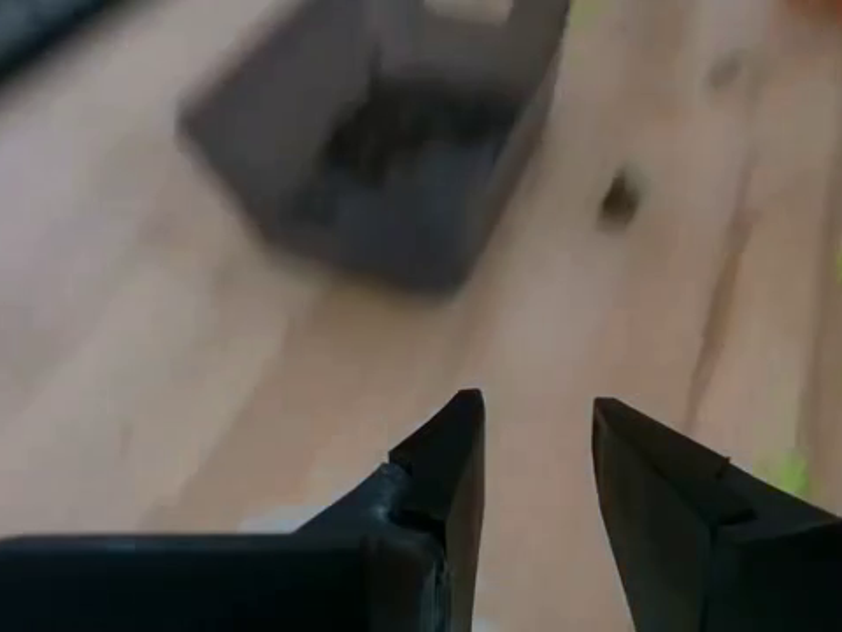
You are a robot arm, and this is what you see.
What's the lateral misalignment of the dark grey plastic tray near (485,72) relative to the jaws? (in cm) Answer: 0.5 cm left
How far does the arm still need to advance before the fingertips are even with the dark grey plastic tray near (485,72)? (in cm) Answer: 31.1 cm
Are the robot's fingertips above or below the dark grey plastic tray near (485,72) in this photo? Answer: below
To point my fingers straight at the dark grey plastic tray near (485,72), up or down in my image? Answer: up
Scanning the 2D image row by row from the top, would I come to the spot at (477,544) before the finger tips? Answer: no
